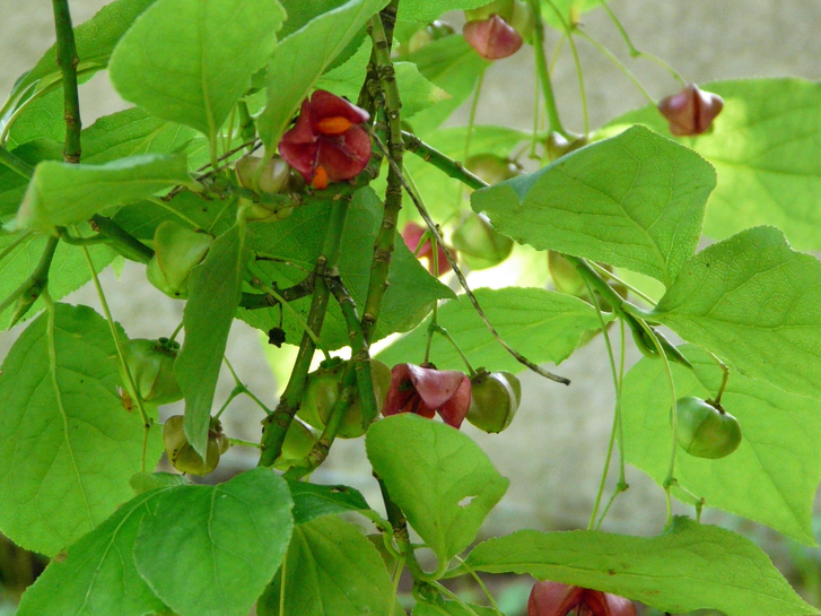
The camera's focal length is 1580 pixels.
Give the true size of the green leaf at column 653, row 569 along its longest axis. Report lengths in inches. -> 2.6 inches
